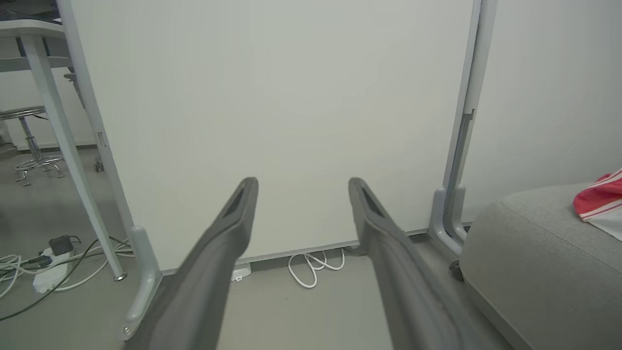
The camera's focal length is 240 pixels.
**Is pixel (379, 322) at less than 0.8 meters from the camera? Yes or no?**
Yes

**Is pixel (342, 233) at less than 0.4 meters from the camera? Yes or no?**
No

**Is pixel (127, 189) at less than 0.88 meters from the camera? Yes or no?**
Yes

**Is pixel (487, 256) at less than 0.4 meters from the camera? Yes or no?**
No

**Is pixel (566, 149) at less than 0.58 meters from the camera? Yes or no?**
No

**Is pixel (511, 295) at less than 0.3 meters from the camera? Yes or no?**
No

